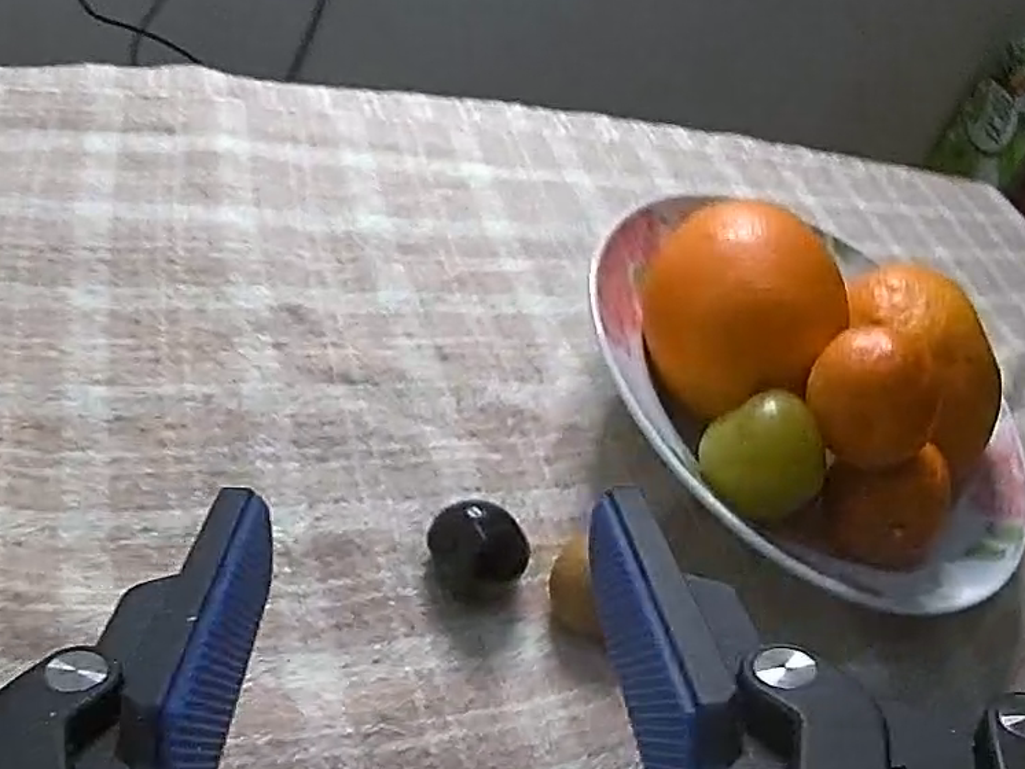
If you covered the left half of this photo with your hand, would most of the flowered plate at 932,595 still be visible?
yes
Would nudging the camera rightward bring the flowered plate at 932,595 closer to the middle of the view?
yes
